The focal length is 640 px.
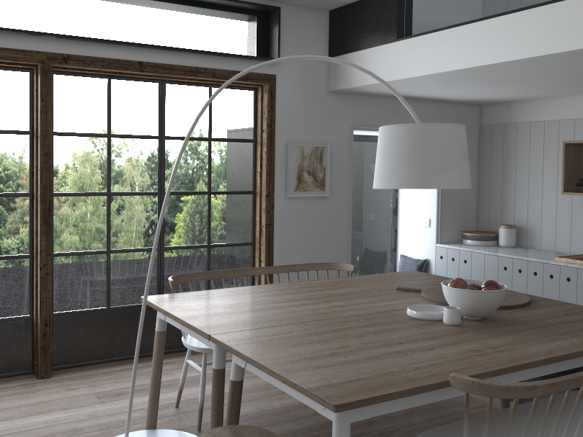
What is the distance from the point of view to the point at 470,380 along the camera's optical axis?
2080mm

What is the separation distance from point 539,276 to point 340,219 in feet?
5.63

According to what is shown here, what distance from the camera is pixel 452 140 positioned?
2794 millimetres

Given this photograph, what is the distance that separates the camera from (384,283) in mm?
4112

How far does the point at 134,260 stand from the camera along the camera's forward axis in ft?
15.9

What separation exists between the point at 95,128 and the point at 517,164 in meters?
3.92

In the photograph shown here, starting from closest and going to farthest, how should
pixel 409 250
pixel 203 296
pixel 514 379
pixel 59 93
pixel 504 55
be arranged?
pixel 514 379
pixel 203 296
pixel 504 55
pixel 59 93
pixel 409 250

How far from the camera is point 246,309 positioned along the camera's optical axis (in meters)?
3.30

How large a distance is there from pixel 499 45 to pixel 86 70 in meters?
2.81

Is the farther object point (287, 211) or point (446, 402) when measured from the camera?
point (287, 211)

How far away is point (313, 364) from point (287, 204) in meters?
3.05

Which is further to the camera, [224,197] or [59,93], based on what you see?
[224,197]

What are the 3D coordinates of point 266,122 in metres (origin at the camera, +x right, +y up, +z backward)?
(-0.21, 0.80, -5.21)

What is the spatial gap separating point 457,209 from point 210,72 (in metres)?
2.96

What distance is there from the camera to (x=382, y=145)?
114 inches

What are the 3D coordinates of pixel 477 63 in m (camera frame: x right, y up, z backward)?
(1.19, 1.00, -4.08)

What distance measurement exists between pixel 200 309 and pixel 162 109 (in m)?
2.14

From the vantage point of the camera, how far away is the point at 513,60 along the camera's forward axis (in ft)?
12.7

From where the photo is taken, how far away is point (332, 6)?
17.3 ft

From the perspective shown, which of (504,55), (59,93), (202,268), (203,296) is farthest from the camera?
(202,268)

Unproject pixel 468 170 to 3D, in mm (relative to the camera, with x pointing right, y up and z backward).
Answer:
(791, 217, -2865)

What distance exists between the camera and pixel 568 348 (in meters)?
2.68

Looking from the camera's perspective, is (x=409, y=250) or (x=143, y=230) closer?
(x=143, y=230)
